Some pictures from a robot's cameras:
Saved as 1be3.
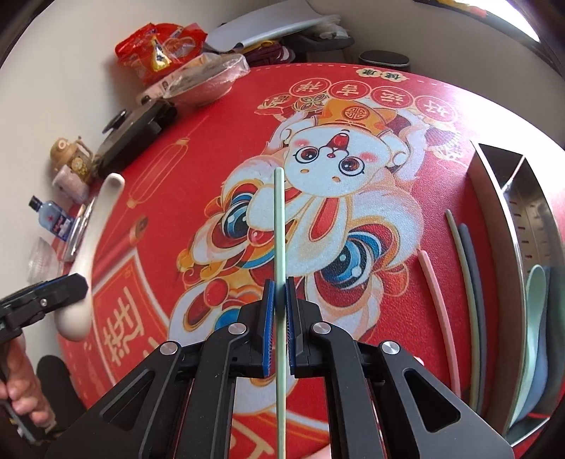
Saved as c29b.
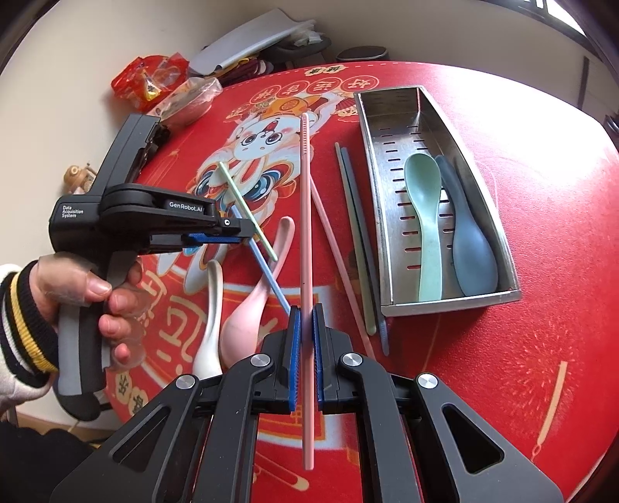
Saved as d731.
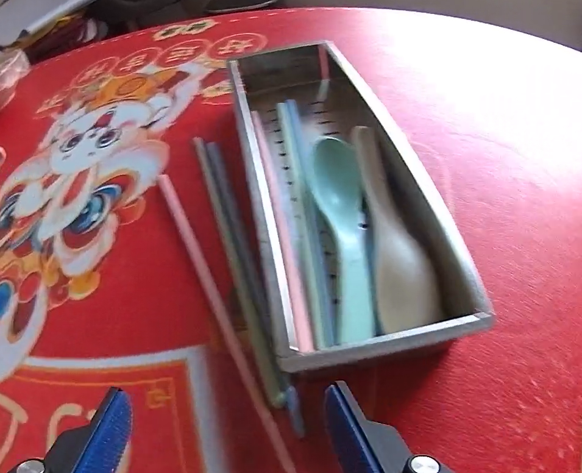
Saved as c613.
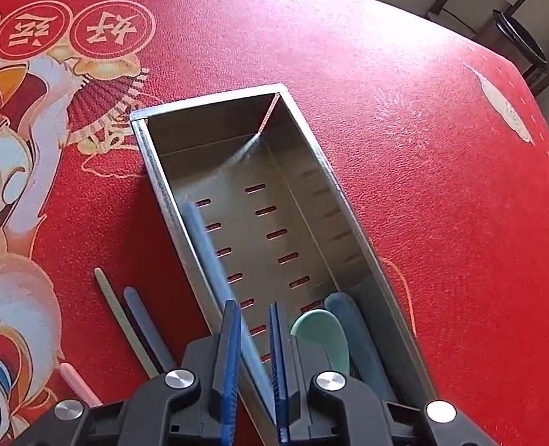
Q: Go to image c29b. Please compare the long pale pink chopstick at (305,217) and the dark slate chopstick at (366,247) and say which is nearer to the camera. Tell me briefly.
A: The long pale pink chopstick, I think.
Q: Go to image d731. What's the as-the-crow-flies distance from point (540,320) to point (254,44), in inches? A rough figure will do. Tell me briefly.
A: Just about 16 inches.
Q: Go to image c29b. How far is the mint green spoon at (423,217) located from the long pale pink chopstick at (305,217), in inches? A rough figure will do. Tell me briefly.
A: About 4 inches.
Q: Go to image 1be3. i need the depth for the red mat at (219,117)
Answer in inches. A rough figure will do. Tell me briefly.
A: It's roughly 14 inches from the lens.
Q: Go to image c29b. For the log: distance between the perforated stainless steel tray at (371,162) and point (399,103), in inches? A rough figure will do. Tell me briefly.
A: Roughly 6 inches in a straight line.
